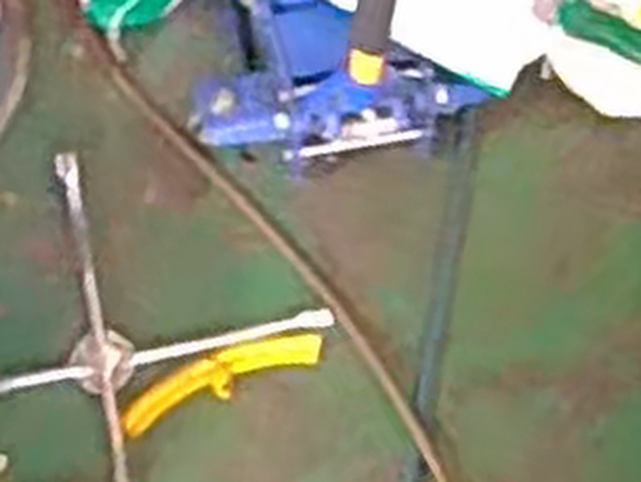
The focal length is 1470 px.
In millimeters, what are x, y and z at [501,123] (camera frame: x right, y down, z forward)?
(223, -145, 1805)

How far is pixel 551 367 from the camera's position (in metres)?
1.678

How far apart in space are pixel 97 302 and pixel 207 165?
0.199 meters

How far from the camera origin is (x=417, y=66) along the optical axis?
163.2 cm

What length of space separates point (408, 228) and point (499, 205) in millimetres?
146

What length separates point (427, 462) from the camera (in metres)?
1.571

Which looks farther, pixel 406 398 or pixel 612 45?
pixel 612 45

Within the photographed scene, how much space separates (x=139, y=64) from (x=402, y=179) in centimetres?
35.8

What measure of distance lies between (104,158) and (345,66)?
0.316m

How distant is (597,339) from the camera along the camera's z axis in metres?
1.663

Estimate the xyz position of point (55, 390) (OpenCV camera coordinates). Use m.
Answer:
(-0.280, 0.157, 1.599)

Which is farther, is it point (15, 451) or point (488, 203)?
point (488, 203)

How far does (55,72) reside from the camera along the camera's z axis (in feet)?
5.669

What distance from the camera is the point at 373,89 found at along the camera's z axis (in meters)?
1.580

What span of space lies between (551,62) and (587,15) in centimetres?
12.6

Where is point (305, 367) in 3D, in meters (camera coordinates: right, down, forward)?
(-0.015, 0.136, 1.606)

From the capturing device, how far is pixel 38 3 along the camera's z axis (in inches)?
72.11

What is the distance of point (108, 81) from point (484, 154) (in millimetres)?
461

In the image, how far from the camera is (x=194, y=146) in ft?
5.598

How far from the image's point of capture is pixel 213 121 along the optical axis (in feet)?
5.646
